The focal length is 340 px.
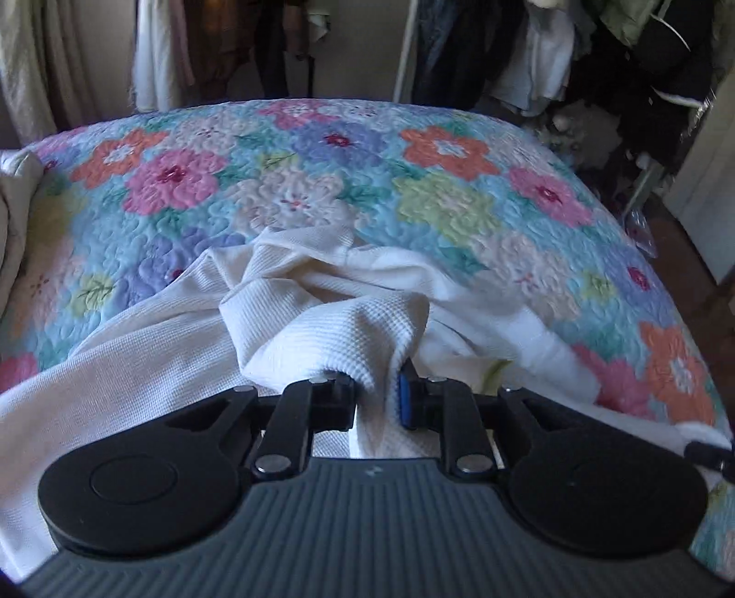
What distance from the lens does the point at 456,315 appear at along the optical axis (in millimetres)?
285

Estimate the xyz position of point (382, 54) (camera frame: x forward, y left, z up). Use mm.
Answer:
(1000, -39, 801)

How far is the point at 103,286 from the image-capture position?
27.9cm

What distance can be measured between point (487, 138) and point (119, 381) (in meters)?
0.697

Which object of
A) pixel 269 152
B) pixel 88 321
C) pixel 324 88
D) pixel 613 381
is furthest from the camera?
pixel 324 88

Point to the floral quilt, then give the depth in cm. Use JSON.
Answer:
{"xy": [441, 203], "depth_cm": 43.7}

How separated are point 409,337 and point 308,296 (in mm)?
148

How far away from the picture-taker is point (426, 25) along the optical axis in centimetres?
75.2

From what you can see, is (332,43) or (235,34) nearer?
(235,34)

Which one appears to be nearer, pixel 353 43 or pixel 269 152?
pixel 269 152

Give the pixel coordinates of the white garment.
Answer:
(322,322)

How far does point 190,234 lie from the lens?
34.1 cm

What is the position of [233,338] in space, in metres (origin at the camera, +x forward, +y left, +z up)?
(0.243, 0.104, -0.040)

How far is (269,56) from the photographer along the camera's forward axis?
2.407 ft

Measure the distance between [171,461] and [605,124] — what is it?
1.734 metres

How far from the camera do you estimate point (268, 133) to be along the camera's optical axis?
1.655ft

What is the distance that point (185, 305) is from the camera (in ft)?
0.859

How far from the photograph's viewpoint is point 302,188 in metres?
0.418

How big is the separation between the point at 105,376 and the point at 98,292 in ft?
0.372
